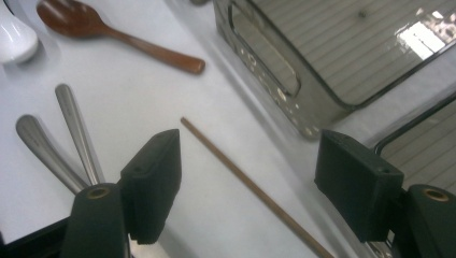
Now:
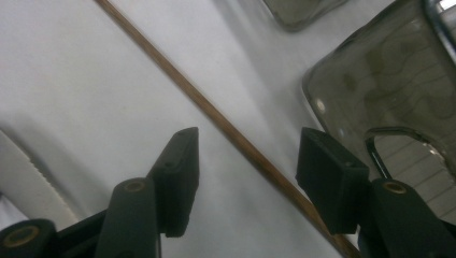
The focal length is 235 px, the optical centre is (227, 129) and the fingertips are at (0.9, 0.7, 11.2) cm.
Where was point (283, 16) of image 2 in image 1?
[305, 132]
